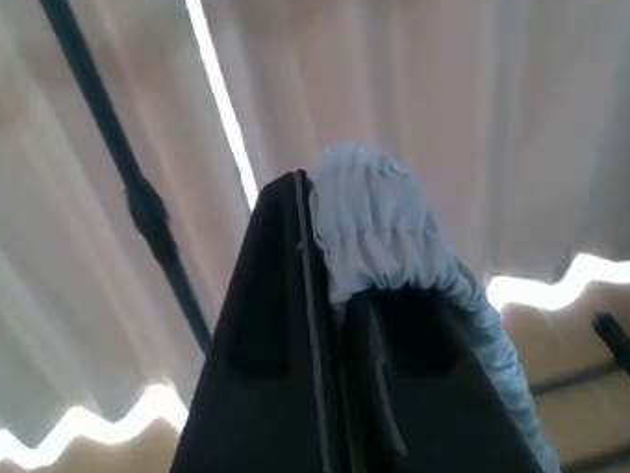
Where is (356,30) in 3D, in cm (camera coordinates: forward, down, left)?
(80.5, -27.6, -5.4)

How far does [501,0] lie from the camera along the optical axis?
2.801 ft

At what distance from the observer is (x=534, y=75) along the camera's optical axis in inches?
37.97

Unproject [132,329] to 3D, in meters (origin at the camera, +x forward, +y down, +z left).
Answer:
(1.108, 0.171, 0.341)

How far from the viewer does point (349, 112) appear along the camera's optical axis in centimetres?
89.7

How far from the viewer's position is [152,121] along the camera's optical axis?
2.742 feet

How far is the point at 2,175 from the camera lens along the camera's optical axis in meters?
0.814

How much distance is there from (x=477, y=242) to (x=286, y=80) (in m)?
0.535

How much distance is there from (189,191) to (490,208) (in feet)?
1.817

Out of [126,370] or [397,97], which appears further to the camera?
[126,370]

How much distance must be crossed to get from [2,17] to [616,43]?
34.50 inches

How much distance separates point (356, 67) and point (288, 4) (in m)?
0.133

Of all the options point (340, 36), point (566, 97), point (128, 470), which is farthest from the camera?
point (128, 470)

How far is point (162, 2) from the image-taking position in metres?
0.700

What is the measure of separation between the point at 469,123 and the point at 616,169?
14.44 inches

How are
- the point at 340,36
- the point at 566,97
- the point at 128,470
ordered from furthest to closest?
the point at 128,470, the point at 566,97, the point at 340,36

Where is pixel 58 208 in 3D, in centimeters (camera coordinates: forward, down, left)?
(88.0, -4.2, 38.6)

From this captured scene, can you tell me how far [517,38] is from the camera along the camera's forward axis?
907mm

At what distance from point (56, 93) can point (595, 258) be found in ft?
3.710

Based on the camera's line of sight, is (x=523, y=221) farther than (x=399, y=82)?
Yes

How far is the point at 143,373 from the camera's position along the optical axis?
4.052 ft

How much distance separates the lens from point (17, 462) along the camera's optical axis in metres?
1.269

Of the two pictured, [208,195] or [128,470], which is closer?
[208,195]
